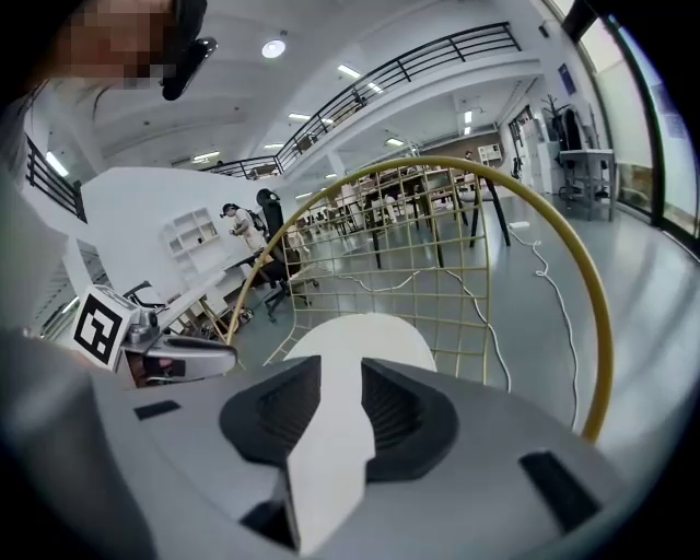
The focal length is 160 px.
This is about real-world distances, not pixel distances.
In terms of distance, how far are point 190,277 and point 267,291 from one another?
145.2 cm

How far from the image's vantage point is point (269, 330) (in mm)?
1414

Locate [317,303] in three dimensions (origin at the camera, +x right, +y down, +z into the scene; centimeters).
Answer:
(-21.6, 21.2, 146.1)

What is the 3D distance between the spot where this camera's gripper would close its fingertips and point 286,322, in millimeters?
1467

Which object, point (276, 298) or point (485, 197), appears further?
point (276, 298)

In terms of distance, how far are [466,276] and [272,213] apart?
160.4 cm

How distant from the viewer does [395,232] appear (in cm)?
258.2

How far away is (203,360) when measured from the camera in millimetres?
152

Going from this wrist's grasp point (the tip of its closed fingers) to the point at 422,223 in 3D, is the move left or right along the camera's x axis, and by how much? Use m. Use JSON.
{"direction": "right", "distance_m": 1.313}

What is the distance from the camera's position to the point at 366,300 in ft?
4.005

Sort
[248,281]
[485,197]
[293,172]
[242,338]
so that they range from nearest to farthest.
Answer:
[248,281] < [485,197] < [242,338] < [293,172]

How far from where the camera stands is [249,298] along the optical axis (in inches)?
99.44

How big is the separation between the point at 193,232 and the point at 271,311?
94.81 inches

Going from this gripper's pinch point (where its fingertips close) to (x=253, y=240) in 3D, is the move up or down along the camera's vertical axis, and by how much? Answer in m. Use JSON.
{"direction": "up", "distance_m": 0.684}

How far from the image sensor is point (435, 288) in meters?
1.030

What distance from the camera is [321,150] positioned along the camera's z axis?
3.828 metres

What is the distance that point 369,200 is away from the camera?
1.343 metres

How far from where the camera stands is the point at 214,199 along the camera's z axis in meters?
2.559

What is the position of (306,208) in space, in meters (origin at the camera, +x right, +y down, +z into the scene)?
(-0.072, -0.148, 0.322)

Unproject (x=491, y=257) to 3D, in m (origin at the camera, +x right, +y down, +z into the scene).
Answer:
(1.160, -0.173, 1.016)

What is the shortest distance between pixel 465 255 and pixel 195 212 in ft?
13.046

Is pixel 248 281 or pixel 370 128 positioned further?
pixel 370 128

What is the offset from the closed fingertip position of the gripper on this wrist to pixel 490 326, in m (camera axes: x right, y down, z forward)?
(0.706, 0.166, 0.501)

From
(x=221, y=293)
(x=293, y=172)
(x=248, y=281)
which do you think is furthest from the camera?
(x=293, y=172)

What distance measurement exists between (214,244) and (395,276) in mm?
3133

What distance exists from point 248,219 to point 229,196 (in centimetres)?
123.6

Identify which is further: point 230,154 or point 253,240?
point 230,154
